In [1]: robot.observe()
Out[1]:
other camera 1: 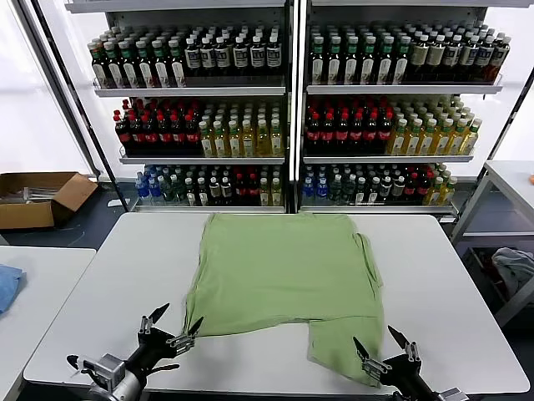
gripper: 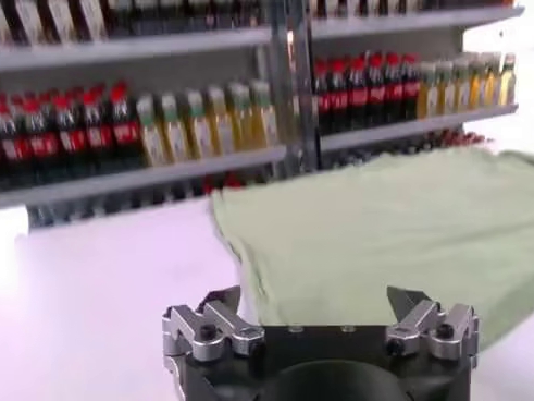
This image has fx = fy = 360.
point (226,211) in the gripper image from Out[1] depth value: 0.562m.
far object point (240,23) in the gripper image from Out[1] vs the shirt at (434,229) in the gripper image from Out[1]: Point (240,23) in the gripper image from Out[1].
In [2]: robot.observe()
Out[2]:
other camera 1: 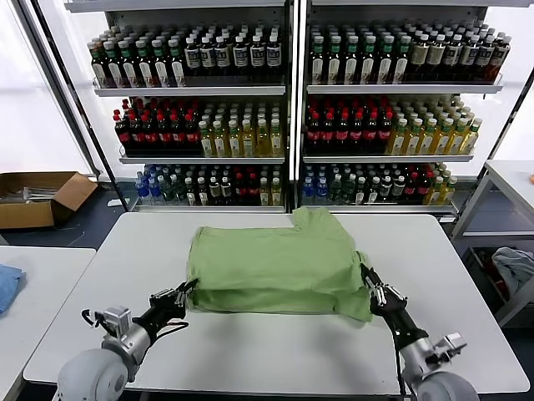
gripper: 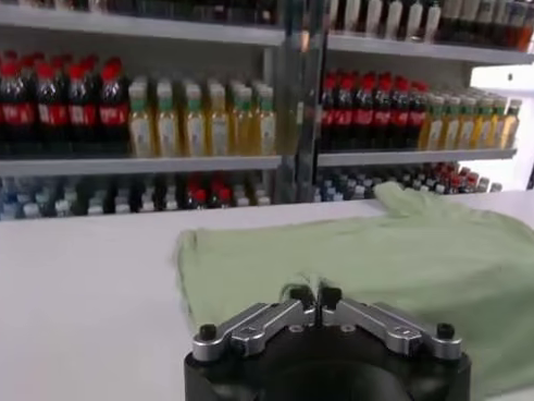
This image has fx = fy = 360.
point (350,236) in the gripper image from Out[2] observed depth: 0.500m.
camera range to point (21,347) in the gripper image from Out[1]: 0.343m.
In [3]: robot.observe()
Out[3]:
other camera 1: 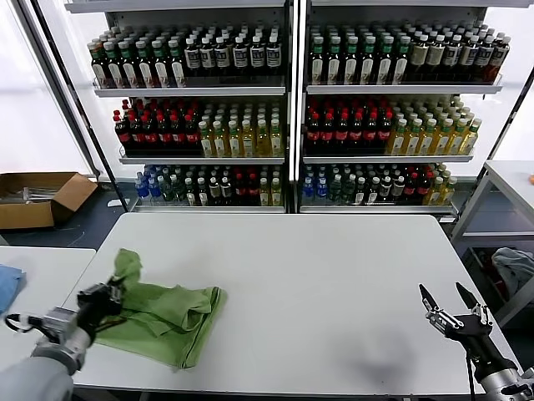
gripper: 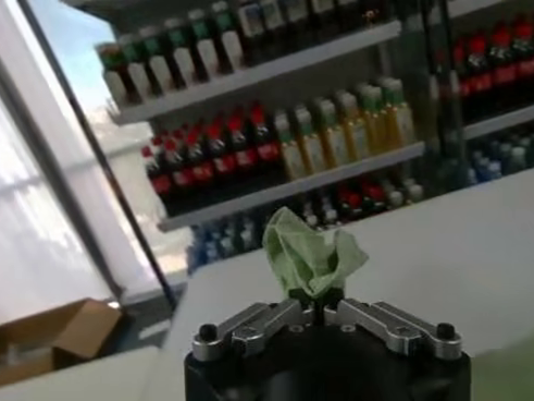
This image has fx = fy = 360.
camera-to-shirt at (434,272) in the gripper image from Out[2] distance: 0.411m.
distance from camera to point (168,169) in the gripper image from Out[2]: 1.050m.
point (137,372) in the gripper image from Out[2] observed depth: 0.294m.
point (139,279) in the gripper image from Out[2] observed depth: 0.405m.
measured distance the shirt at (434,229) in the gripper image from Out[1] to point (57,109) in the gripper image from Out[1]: 1.028m.
